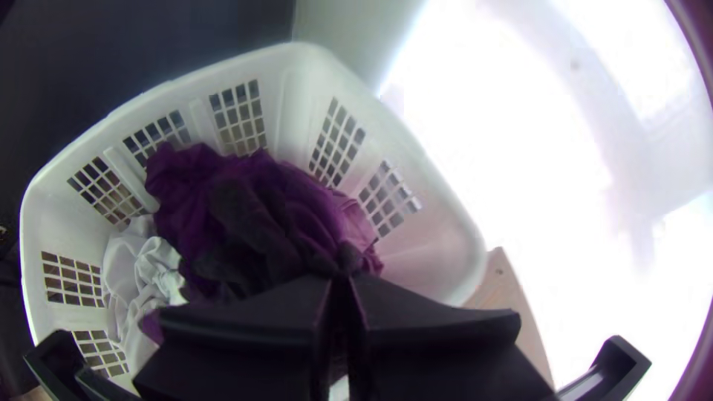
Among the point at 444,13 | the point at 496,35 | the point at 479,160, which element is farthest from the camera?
the point at 479,160

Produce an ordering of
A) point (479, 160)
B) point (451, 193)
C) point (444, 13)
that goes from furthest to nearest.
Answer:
point (479, 160), point (444, 13), point (451, 193)

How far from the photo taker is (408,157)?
291mm

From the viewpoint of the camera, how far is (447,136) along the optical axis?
52.9 cm

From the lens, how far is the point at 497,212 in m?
0.498

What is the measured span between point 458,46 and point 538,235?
0.421 metres

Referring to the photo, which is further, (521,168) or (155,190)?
(521,168)

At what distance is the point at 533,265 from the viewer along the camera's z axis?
45.6cm

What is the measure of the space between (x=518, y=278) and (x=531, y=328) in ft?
0.275

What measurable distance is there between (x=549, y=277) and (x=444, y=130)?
429 millimetres

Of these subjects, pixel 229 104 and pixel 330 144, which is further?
pixel 330 144

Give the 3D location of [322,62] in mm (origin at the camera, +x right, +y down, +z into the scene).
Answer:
(-23, -205, 325)

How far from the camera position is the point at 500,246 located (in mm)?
287

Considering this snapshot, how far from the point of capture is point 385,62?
564mm

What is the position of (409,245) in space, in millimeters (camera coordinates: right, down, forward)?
(90, 51, 314)

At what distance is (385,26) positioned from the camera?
49.9 cm

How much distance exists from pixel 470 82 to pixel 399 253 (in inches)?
14.38

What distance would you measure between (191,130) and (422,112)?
0.490 meters

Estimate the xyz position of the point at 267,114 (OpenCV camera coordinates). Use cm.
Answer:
(-12.0, -15.3, 40.5)

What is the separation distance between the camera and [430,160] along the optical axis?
286 millimetres

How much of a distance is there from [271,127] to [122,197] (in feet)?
0.995

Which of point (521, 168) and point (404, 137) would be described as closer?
point (404, 137)

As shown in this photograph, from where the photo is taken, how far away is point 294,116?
41.8 centimetres
